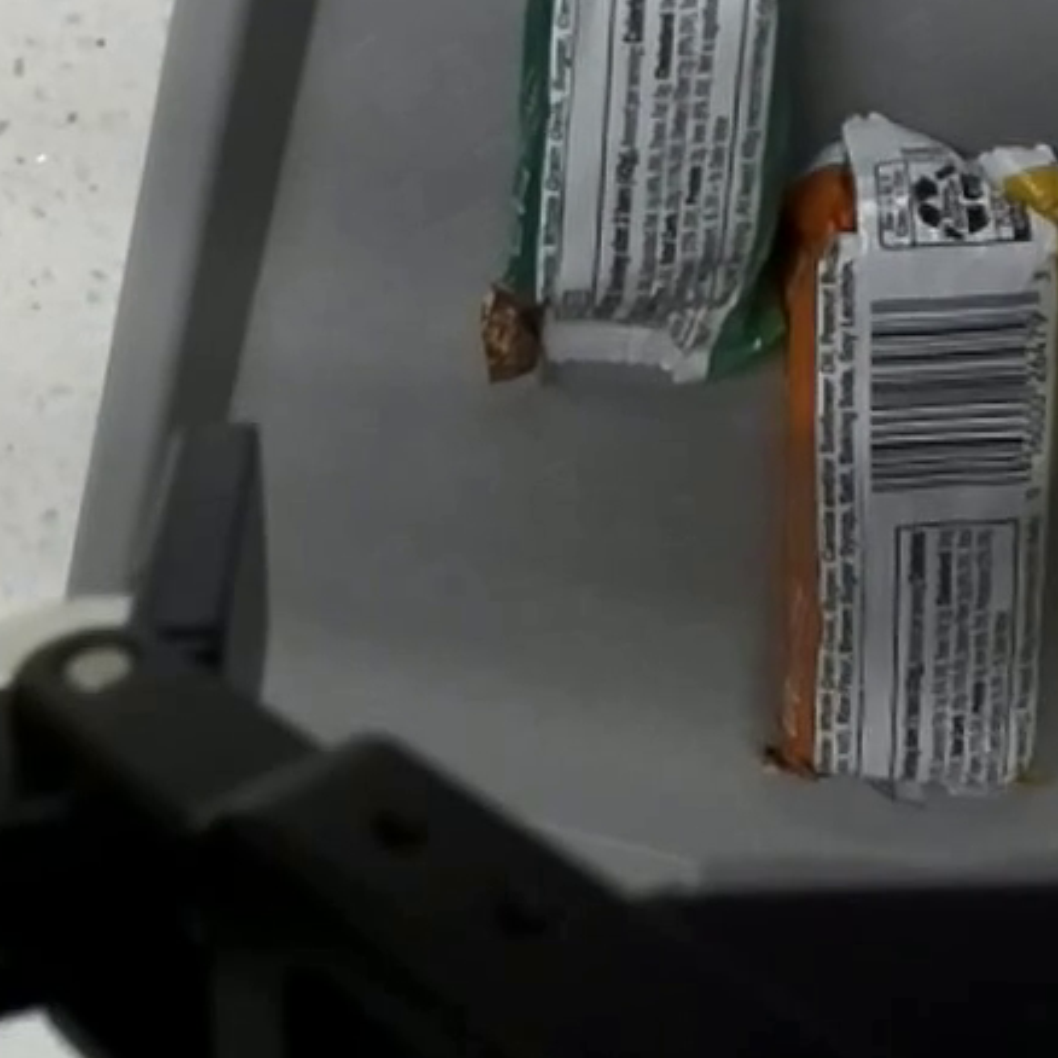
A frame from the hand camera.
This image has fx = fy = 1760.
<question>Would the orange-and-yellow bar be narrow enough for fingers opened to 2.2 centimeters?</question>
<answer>no</answer>
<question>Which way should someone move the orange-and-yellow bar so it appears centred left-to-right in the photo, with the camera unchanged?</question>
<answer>left</answer>
